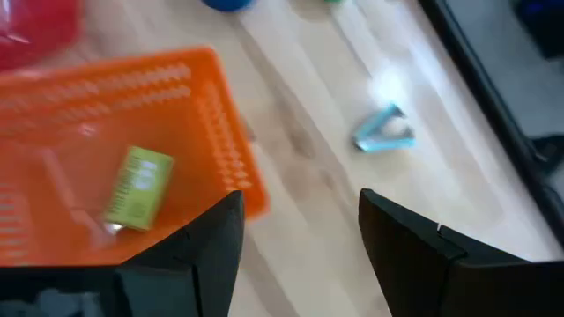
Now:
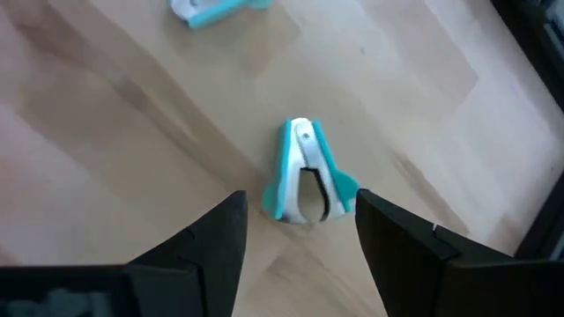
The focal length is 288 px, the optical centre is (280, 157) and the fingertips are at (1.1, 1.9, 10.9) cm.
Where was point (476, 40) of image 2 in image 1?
[503, 185]
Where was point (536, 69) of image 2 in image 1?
[539, 208]
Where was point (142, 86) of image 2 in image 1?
[332, 176]
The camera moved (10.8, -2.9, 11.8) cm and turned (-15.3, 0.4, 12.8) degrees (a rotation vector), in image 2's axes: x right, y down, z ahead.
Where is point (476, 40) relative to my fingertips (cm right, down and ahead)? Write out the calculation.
In image 1: (503, 185)
Lens distortion: small, but the shift is too small to rely on once the turn is undone
Depth by eye: about 20.8 cm
Right of the camera: about 14.3 cm
Down from the camera: about -8.6 cm
From the fingertips = (right, down, depth) - fingertips = (14.3, -8.6, 20.8) - (1.1, 1.9, 10.9) = (13.2, -10.5, 9.9) cm
Between the fingers? no
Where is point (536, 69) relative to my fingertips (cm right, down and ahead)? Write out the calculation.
In image 1: (539, 208)
Lens distortion: small
Without the rotation = (539, 208) rotated by (15.3, -0.4, -12.8) degrees = (536, 72)
Shift in y = 72 - 69 = 3 px, too small to triangulate
Depth by eye: about 22.9 cm
Right of the camera: about 20.6 cm
Down from the camera: about -7.2 cm
From the fingertips = (right, down, depth) - fingertips = (20.6, -7.2, 22.9) - (1.1, 1.9, 10.9) = (19.5, -9.1, 12.0) cm
Between the fingers? no
